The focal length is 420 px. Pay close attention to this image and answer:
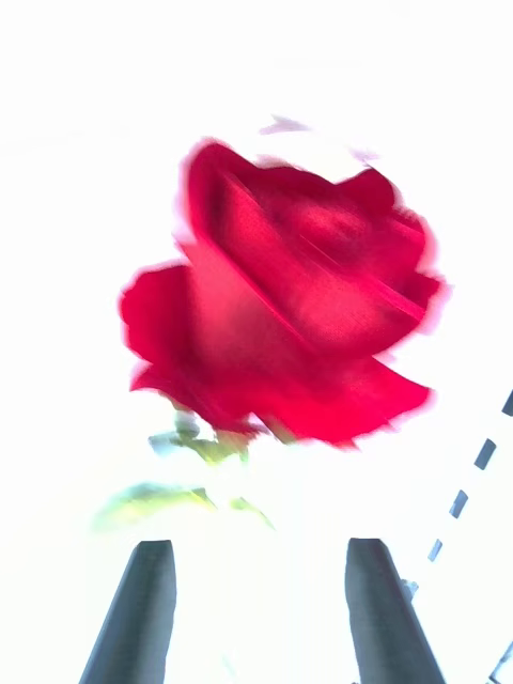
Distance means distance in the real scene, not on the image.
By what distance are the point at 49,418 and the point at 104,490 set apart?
0.040 metres

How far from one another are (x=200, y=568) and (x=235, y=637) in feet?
0.247

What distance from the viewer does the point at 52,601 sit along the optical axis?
16.8cm

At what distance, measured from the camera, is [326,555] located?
0.783 feet

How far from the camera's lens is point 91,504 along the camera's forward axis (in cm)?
16.0

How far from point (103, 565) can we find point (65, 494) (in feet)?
0.147

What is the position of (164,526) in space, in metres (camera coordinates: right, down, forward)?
(-0.038, 0.080, 0.182)

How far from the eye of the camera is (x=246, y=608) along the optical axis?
0.776 ft

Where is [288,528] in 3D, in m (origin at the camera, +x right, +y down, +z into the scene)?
(0.020, 0.099, 0.224)

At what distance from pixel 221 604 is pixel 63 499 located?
12.2 cm

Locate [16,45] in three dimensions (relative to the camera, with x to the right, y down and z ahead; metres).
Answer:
(-0.054, -0.068, 0.095)

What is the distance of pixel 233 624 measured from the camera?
0.778 ft

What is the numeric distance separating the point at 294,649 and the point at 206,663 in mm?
57

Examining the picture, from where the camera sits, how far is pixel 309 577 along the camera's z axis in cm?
24.4

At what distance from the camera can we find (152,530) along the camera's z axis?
0.180 m

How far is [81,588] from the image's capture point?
0.172 meters

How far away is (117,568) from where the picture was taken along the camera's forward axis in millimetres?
178

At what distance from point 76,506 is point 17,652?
0.073 metres
